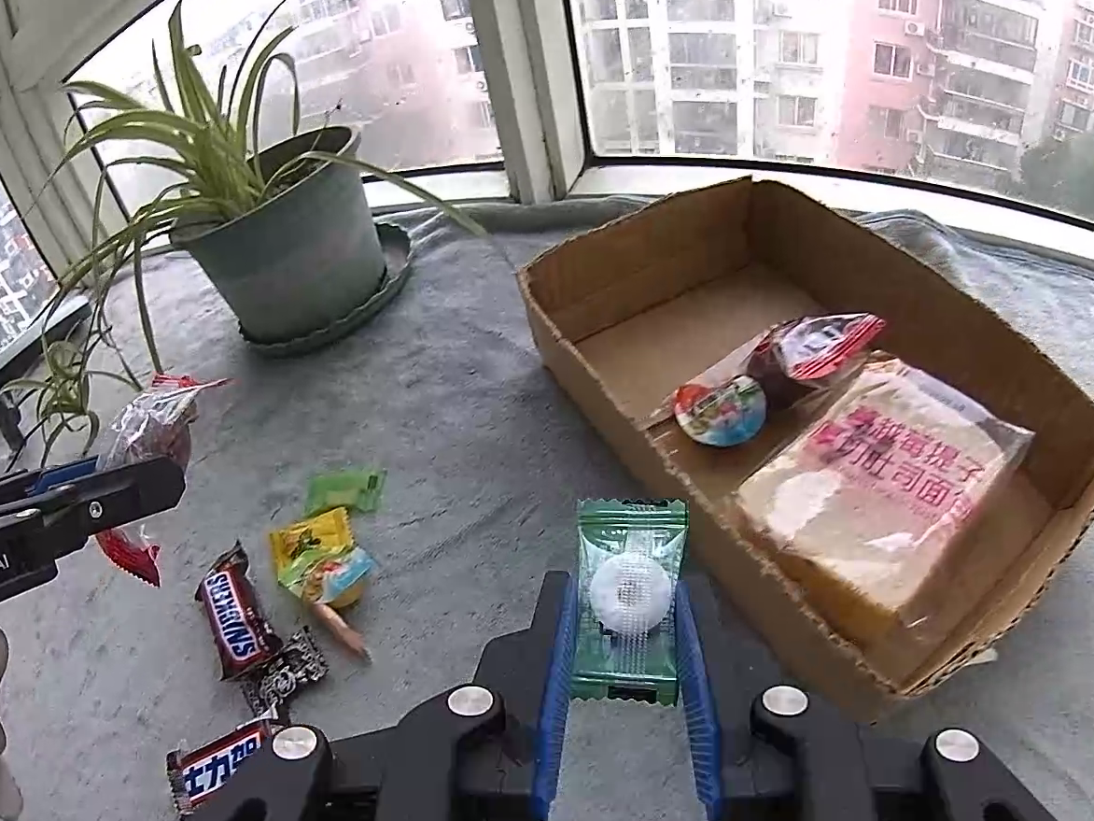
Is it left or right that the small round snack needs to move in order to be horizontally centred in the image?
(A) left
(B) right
(A)

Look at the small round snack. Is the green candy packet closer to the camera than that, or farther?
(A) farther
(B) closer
(B)

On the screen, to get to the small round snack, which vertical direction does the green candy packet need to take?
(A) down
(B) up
(B)

